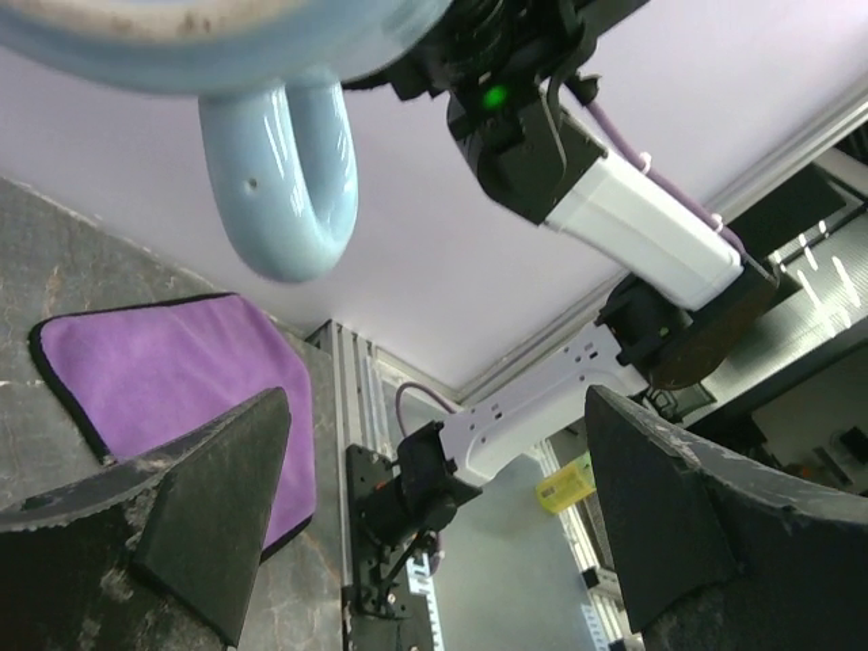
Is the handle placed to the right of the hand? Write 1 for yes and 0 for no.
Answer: 0
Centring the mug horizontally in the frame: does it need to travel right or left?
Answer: right
